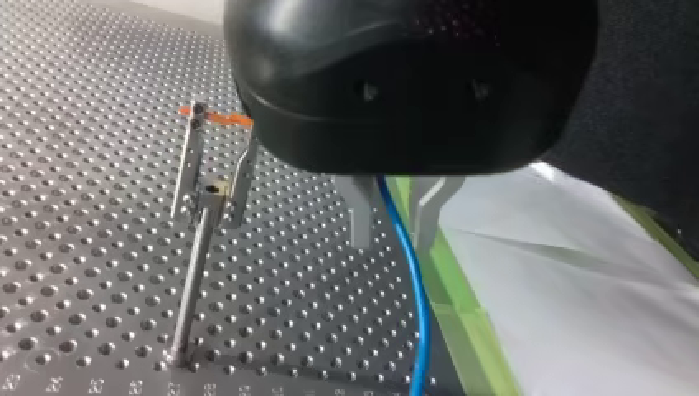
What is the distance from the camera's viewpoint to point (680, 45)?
2.242 ft

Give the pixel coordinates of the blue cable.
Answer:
[416,276]

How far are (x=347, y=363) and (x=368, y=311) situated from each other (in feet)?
0.184

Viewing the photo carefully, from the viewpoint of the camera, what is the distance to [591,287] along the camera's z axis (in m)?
0.530

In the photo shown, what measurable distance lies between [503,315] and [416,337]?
0.100 meters

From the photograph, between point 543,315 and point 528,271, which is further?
point 528,271

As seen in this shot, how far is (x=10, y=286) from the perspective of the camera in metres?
0.305

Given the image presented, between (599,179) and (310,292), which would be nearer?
(310,292)

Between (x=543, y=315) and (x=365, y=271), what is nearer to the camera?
(x=365, y=271)

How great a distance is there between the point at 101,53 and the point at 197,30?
19.8 centimetres

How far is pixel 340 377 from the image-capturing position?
0.329m

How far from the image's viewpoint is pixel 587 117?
31.00 inches

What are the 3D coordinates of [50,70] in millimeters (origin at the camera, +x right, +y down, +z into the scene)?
(-318, -149, 523)

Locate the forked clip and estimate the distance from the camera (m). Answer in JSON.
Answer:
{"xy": [215, 202], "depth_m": 0.239}

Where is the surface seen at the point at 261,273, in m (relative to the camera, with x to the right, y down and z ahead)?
(-0.072, 0.045, 0.382)

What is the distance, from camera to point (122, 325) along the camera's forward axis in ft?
1.008

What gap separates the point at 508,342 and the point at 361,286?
0.129 meters

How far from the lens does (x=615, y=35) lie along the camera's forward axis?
730 mm

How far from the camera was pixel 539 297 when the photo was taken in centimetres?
48.1
